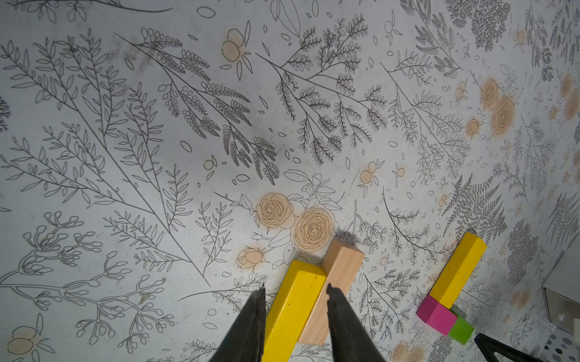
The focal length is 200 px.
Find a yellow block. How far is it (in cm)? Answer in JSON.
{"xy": [304, 278], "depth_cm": 16.6}
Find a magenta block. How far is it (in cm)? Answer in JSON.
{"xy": [433, 313], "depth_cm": 25.0}
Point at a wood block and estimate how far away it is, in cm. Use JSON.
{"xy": [343, 259], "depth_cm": 17.7}
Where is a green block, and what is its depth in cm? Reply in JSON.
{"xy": [462, 329], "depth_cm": 28.6}
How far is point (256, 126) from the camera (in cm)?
14.0
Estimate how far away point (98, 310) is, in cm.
12.9
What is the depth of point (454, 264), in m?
0.257
